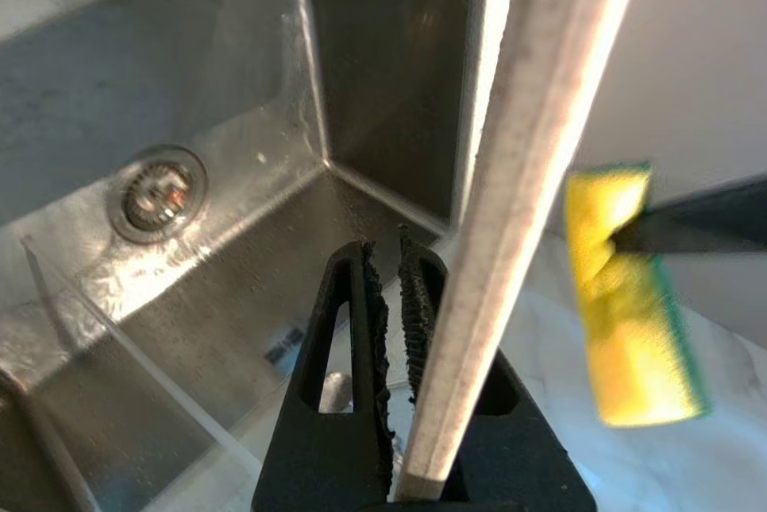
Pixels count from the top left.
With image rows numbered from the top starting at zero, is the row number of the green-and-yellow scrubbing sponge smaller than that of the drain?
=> no
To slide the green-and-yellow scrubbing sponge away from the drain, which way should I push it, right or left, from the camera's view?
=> right
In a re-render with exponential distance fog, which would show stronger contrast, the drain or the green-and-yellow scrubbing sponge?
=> the green-and-yellow scrubbing sponge
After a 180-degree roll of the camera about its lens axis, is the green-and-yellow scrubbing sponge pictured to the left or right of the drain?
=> left
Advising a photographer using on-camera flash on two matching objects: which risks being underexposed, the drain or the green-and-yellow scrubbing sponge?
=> the drain
